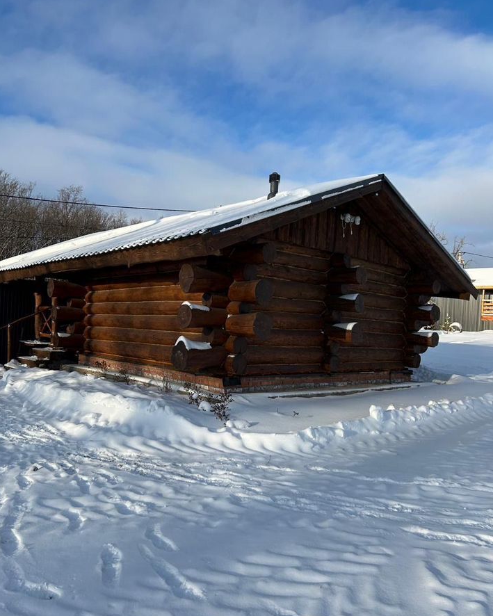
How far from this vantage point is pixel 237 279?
316 inches

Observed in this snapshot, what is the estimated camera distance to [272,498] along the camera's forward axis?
4.37 metres

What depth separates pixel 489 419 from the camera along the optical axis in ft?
28.5

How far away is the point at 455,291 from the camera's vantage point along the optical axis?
12653 mm

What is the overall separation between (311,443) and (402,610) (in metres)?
3.58

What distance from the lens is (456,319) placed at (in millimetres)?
32708

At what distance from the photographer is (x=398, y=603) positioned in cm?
269

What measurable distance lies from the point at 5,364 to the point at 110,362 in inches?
144

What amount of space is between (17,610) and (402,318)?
10.7 metres

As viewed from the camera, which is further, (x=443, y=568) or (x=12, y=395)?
(x=12, y=395)

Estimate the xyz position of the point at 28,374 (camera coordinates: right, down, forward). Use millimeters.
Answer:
(-4546, 1383, 10806)

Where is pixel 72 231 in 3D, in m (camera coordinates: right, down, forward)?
(-12.59, -5.52, 37.61)

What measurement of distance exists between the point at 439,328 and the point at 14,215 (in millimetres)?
27146

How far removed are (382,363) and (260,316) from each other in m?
4.87

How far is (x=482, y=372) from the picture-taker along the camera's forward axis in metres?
15.4

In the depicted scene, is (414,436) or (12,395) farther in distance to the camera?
(12,395)

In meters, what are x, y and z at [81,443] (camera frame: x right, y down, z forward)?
(-1.95, 1.61, 6.14)

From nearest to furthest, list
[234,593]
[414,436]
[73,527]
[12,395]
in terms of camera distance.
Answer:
[234,593] < [73,527] < [414,436] < [12,395]

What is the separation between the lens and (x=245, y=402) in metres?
7.71

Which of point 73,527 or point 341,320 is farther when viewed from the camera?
point 341,320

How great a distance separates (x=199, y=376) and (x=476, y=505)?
16.2 feet

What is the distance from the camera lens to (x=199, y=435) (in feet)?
20.7

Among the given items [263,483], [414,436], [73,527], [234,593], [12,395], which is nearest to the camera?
[234,593]
